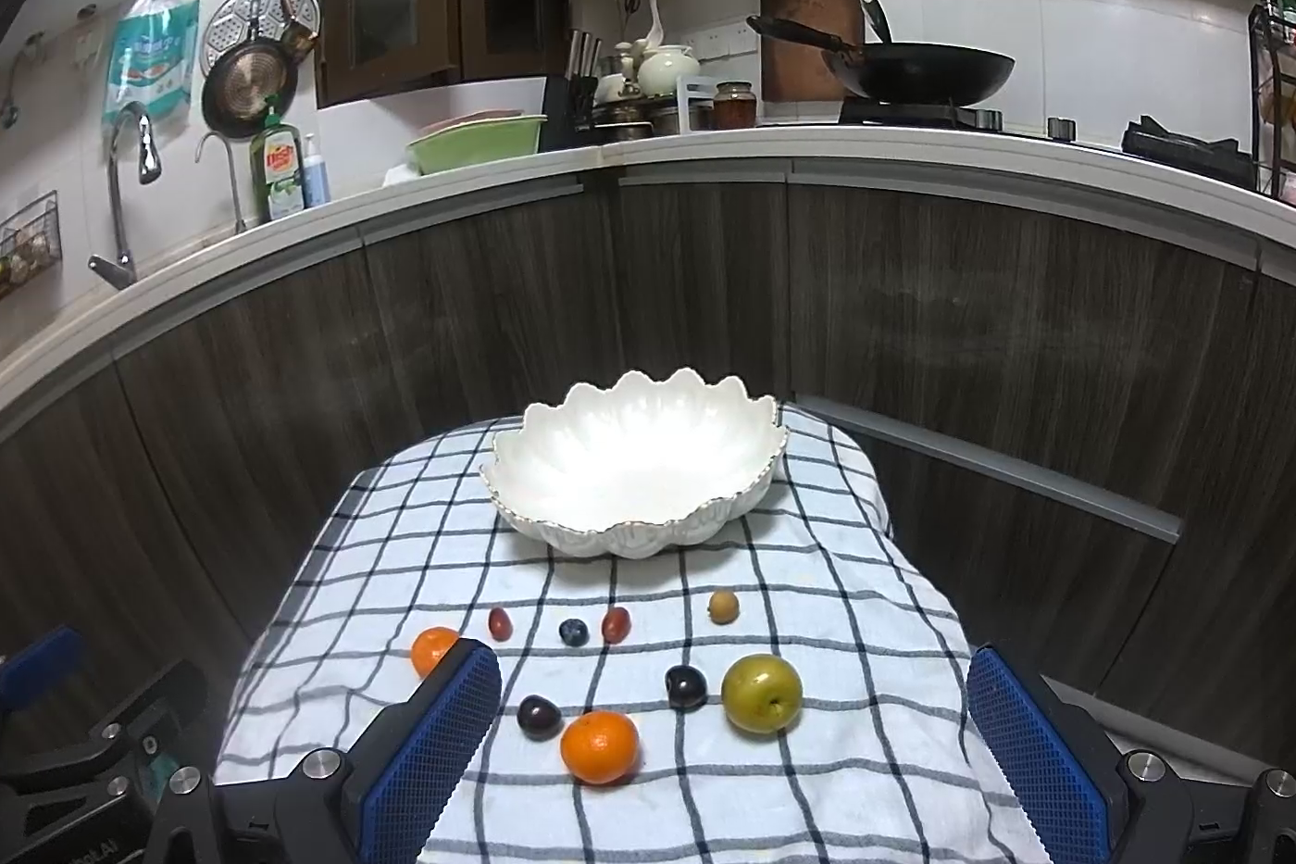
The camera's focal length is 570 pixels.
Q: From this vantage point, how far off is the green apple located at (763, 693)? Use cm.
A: 30.6
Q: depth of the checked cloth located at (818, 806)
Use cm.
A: 26.8
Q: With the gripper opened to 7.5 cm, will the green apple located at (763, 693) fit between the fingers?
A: Yes
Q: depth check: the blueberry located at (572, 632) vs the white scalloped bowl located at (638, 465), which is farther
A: white scalloped bowl
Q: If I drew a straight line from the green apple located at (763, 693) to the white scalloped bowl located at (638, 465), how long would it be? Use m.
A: 0.335
